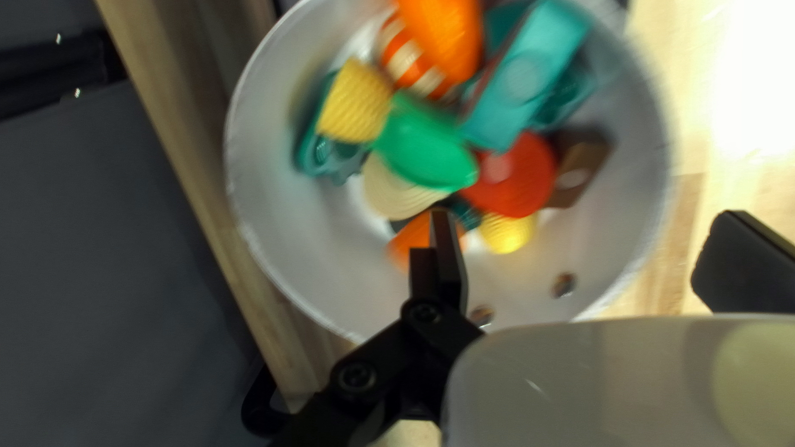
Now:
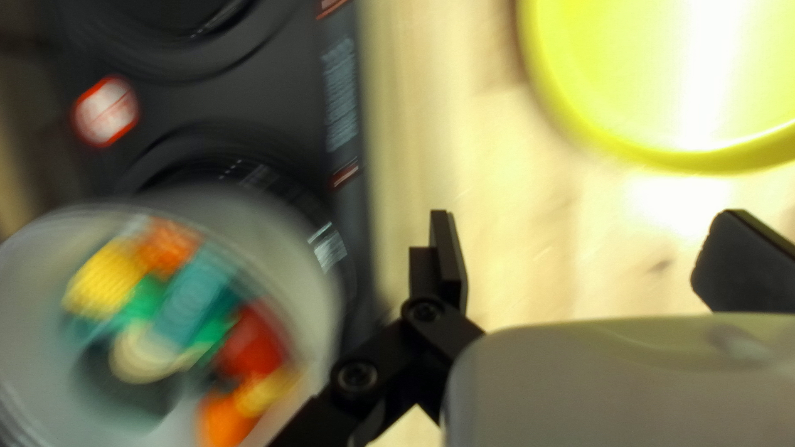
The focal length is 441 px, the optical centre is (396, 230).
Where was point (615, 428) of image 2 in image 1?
on the gripper
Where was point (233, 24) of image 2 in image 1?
out of view
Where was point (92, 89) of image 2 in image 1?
out of view
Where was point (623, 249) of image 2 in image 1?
out of view
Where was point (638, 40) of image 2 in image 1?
out of view
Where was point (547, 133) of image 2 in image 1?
out of view
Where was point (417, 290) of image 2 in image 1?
on the gripper
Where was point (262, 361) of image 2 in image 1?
[514, 203]
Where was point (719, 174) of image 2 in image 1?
out of view
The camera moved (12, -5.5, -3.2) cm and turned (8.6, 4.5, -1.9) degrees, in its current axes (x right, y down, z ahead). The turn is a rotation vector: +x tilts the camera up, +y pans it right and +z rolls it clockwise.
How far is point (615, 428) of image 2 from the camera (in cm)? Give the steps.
In image 1: it moves with the camera, so can't triangulate
Depth by eye ≈ 6.1 cm
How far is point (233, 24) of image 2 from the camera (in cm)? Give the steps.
In image 1: out of view, so can't triangulate
Depth by eye ≈ 25.0 cm
